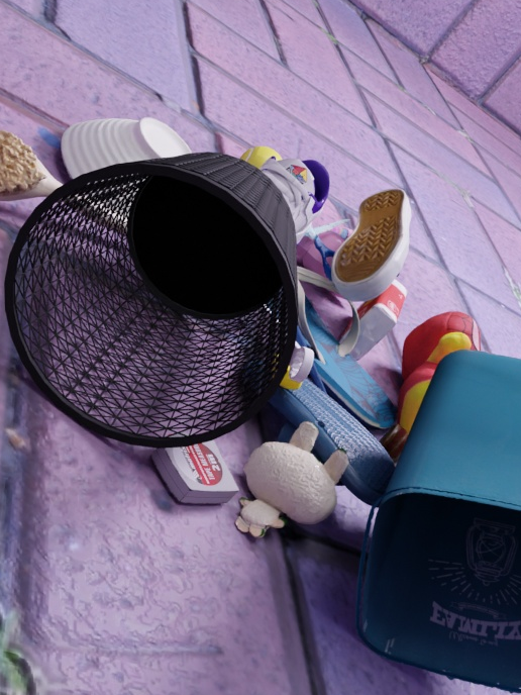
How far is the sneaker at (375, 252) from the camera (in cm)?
112.3
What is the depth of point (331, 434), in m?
0.847
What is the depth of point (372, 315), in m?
1.117
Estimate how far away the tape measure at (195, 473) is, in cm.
74.9
